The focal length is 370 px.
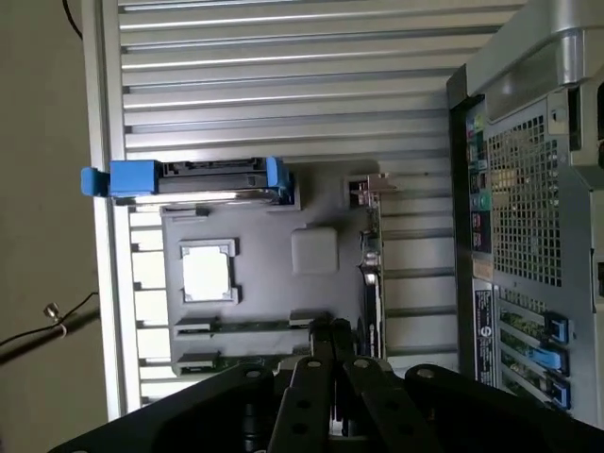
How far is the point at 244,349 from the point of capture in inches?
14.58

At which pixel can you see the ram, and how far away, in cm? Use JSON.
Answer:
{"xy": [251, 325], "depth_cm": 37.0}

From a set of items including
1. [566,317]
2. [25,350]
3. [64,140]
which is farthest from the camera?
[64,140]

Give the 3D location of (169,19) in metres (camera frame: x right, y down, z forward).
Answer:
(-0.134, -0.215, 0.374)

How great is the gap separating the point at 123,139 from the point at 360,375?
36.1 centimetres

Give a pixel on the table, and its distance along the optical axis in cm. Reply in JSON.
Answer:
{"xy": [284, 85], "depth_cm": 37.0}

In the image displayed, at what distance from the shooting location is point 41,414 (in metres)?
1.246

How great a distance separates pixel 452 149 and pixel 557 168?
0.133m

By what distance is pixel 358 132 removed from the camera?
0.368 meters

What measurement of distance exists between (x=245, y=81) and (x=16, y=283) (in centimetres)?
129.3

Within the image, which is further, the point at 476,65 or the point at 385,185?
the point at 476,65

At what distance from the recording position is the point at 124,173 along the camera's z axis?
21.6 centimetres

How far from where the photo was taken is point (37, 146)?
4.008 ft

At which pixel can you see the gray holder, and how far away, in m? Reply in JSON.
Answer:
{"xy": [255, 284], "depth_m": 0.369}

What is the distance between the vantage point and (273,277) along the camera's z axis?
368mm

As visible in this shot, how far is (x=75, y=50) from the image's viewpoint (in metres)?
1.207

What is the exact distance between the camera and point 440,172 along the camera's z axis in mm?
366

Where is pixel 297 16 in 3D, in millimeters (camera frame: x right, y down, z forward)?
(-4, -214, 368)

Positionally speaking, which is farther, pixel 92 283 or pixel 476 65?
pixel 92 283

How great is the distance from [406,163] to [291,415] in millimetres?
323
